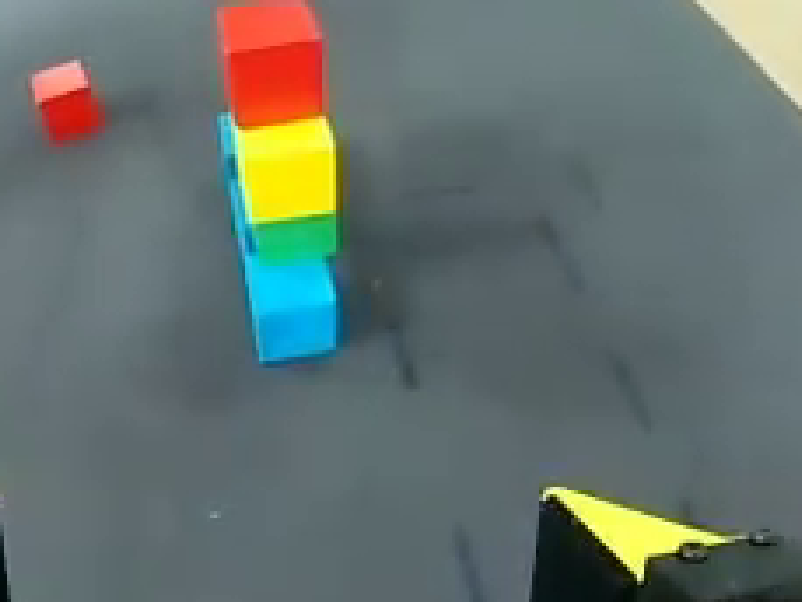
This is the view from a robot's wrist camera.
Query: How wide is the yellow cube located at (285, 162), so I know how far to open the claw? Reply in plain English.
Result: 2.9 cm or so.
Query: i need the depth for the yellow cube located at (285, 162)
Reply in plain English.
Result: Its depth is about 23.5 cm.
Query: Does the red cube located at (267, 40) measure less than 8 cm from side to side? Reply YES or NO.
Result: YES
